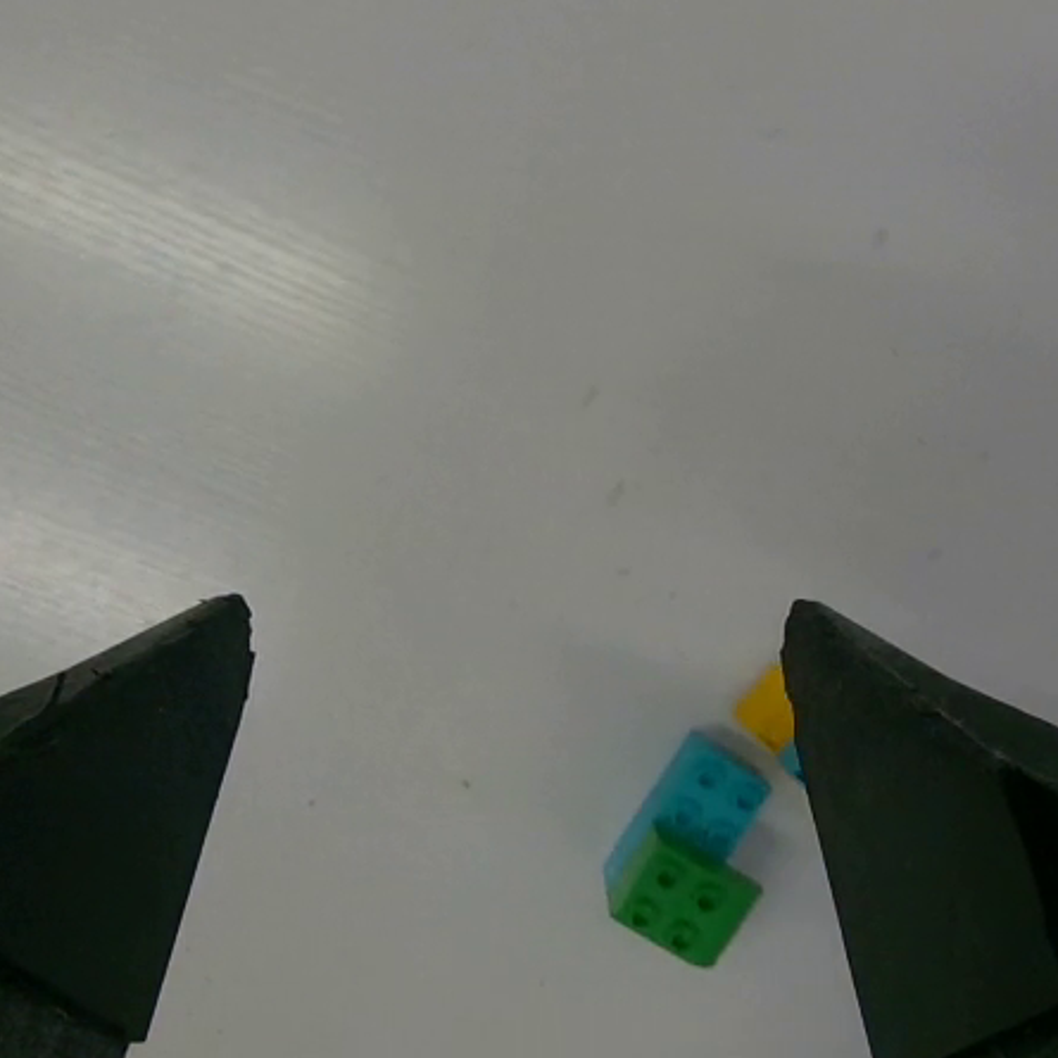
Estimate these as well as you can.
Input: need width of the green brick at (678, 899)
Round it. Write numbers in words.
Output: four centimetres
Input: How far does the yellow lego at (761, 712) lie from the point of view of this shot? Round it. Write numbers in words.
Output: thirty-four centimetres
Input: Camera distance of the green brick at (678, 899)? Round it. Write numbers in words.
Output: thirty-two centimetres
